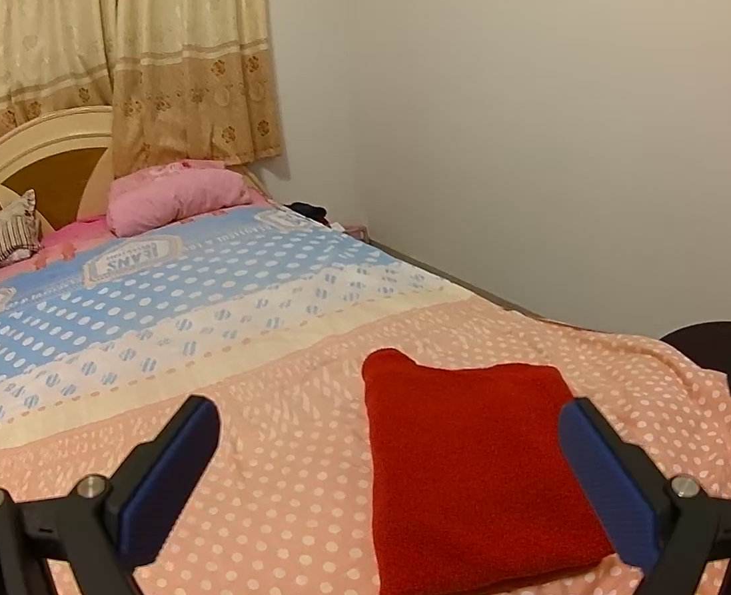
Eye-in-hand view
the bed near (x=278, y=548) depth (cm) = 29
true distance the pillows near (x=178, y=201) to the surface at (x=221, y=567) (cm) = 133
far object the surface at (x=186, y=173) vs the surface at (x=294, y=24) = surface at (x=294, y=24)
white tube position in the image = White tube not found
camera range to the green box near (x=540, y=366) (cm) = No green box visible
